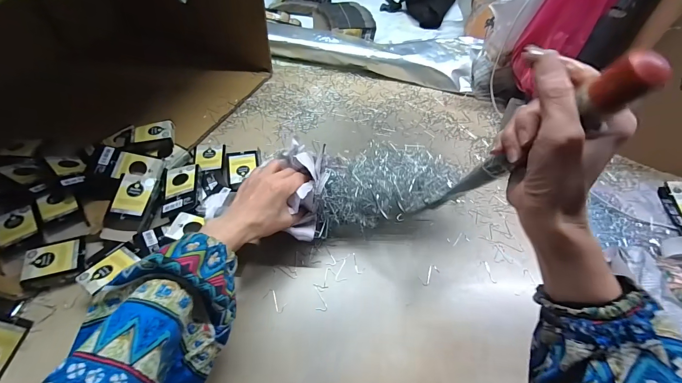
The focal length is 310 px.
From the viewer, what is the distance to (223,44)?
70.4cm

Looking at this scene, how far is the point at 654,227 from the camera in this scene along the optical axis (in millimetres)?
514

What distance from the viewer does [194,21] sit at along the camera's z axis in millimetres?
718

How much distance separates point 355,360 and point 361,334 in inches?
1.22

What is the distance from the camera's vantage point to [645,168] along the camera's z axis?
1.939 feet

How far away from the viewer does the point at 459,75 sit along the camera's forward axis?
0.700 metres

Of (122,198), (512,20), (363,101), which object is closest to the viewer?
(122,198)

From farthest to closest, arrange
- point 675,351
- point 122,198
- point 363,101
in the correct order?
point 363,101
point 122,198
point 675,351

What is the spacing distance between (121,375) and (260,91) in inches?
23.35

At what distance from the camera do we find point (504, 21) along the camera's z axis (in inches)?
21.97

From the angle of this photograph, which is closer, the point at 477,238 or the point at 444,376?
the point at 444,376

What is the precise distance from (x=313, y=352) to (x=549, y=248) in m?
0.294

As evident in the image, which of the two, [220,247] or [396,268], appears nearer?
[220,247]

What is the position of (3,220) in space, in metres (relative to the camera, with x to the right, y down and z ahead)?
(-0.486, 0.042, 0.439)

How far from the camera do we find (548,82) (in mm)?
207

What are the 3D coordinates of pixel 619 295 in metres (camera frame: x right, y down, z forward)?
(0.204, 0.076, 0.223)

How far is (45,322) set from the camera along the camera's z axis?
1.297ft

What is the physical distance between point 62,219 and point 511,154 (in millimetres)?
593

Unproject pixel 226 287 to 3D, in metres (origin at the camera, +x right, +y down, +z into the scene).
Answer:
(-0.119, 0.100, 0.316)

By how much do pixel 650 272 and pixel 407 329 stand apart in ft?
1.093

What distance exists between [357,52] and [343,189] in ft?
1.405

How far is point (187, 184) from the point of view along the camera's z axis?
0.477m

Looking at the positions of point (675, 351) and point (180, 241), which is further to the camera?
point (180, 241)
